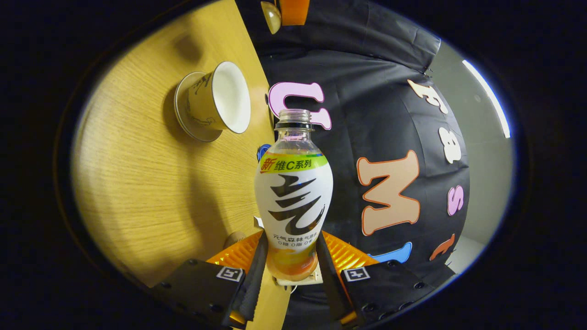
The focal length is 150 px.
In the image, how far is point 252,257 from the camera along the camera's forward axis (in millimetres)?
86

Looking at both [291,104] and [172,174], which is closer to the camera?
[172,174]

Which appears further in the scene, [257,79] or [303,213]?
[257,79]

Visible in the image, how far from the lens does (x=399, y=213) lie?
48.9cm

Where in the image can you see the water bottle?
(293, 197)

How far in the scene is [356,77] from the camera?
0.535 metres

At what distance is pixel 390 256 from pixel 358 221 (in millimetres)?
293

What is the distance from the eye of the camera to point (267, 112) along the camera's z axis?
540 mm

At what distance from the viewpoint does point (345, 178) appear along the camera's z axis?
23.86 inches

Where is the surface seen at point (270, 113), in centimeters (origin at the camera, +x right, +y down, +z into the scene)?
(-10.7, -28.0, 60.3)

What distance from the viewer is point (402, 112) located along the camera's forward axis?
54.2 cm

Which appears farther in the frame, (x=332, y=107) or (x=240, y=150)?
(x=332, y=107)

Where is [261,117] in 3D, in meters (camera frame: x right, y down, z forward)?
(-0.109, -0.193, 0.442)

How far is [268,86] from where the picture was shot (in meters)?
0.605

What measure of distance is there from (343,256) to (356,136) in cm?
61.0

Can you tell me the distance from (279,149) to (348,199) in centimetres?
53.2

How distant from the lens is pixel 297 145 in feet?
0.318

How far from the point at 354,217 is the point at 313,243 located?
0.490 meters
